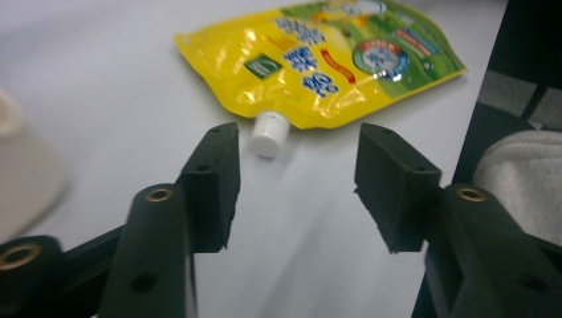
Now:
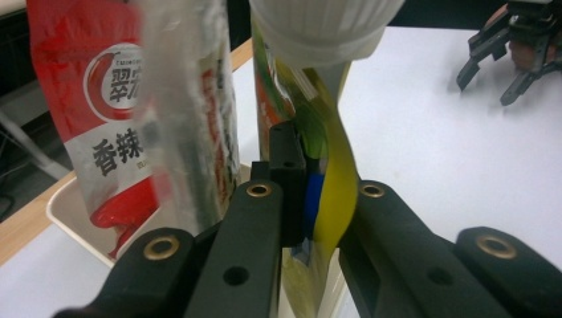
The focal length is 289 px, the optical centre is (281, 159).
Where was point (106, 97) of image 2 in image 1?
out of view
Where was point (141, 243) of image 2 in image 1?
on the gripper
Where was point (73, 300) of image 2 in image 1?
out of view
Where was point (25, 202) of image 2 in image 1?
out of view
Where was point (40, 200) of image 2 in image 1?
out of view
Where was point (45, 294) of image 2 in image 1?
out of view
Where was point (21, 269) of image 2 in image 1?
out of view
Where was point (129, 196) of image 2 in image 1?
out of view
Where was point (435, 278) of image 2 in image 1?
on the gripper
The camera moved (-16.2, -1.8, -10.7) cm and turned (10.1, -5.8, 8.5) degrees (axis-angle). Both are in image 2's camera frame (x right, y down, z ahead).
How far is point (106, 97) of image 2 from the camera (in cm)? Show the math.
Match in image 1: out of view, so can't triangulate
Depth: about 22.4 cm
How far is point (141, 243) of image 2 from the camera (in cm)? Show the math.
Match in image 1: it moves with the camera, so can't triangulate
Depth: about 6.2 cm
